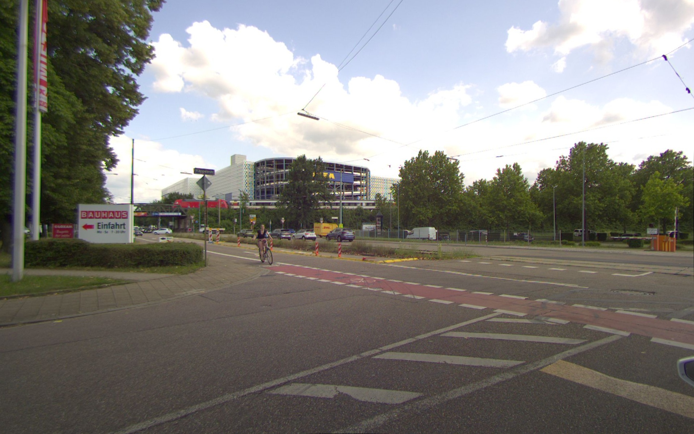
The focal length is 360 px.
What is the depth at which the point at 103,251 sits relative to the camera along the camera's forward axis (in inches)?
478

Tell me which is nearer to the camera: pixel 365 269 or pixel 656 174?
pixel 365 269

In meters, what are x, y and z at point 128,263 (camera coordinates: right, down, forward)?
(-7.53, 1.44, 12.09)

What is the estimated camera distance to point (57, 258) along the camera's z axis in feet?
39.2

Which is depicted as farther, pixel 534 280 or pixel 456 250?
pixel 456 250

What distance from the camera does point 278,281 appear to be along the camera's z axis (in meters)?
9.95

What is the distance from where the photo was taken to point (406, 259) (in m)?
15.8

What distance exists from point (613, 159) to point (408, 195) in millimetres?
37549

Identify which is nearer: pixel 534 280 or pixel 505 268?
pixel 534 280

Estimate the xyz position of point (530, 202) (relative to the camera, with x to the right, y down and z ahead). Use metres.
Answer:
(33.17, -3.06, 65.32)

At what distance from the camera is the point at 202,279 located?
34.1ft

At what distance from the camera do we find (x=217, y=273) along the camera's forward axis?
11.7m

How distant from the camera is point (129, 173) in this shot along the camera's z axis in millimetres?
38978

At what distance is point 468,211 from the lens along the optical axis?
64329 millimetres

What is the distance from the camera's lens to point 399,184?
64.9 meters

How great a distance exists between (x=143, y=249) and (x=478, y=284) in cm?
1096

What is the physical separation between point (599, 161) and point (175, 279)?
76.3 metres

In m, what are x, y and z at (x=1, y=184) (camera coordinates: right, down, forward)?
(-16.84, -1.61, 17.20)

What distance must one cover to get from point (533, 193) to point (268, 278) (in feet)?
239

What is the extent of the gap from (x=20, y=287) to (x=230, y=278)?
4722mm

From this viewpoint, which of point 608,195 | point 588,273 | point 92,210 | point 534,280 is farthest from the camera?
point 608,195

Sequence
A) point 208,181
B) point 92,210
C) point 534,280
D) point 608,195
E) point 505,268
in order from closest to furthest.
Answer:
point 534,280 → point 505,268 → point 208,181 → point 92,210 → point 608,195

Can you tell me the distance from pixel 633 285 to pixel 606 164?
6869cm
